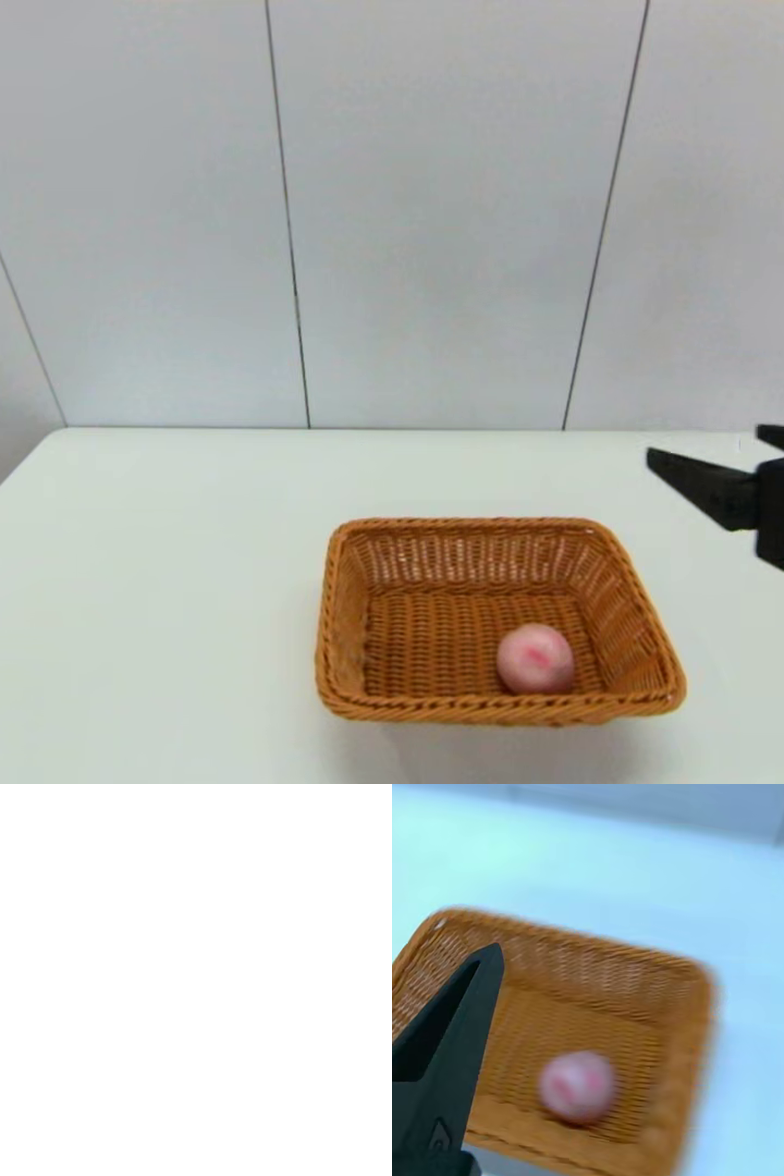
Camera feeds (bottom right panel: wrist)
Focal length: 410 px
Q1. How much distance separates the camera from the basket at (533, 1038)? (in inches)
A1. 16.1 in

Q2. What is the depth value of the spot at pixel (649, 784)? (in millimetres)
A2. 496 mm

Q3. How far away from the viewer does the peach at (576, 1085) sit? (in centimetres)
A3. 33.3 cm

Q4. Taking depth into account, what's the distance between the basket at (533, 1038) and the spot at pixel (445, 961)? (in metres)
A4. 0.117 m

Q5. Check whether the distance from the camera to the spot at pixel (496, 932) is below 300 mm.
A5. no

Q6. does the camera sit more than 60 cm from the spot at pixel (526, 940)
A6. no

